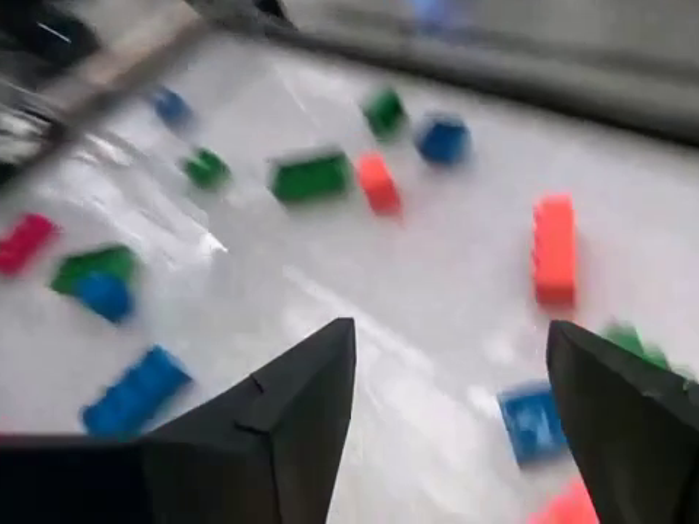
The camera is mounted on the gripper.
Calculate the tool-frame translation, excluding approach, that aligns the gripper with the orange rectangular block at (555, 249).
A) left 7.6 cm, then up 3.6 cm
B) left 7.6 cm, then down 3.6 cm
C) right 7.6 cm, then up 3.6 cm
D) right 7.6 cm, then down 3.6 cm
D) right 7.6 cm, then down 3.6 cm
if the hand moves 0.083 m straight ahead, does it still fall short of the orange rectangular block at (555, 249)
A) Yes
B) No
A) Yes
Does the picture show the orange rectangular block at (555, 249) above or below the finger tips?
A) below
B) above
B) above
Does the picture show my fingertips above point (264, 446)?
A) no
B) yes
B) yes
